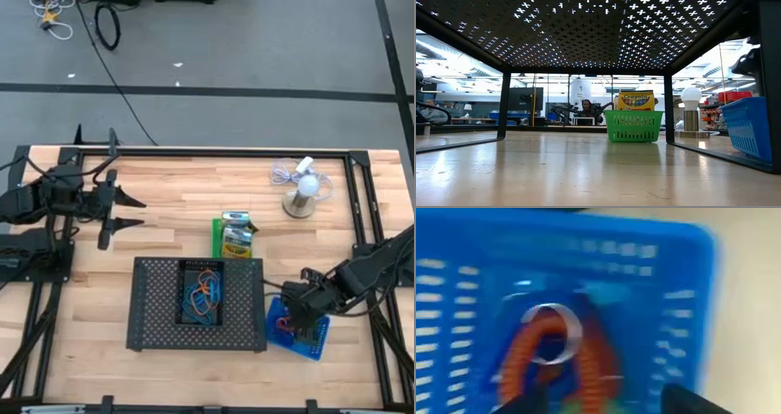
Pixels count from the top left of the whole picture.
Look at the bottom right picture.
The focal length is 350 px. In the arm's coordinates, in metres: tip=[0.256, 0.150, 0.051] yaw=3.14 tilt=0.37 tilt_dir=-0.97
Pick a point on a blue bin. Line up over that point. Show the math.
Blue bin: at (430, 322)
Spot straight below the gripper: (629, 365)
Gap right in the image ≈ -0.080 m
Gap up in the image ≈ 0.022 m
Image right, in the arm's axes = (cos(yaw), sin(yaw)) = (cos(3.14), sin(3.14)) = (-1.000, 0.002)
Image up, in the arm's axes = (-sin(yaw), cos(yaw)) = (-0.002, -1.000)
Move = gap right × image right + gap up × image up = -0.080 × (-1.000, 0.002) + 0.022 × (-0.002, -1.000) = (0.080, -0.022) m
New position = tip + move = (0.256, 0.150) + (0.080, -0.022) = (0.336, 0.128) m
Length of the move = √(0.080² + (-0.022)²) = 0.083 m
Already lined up (within 0.02 m)? 0.083 ≥ 0.02, so no
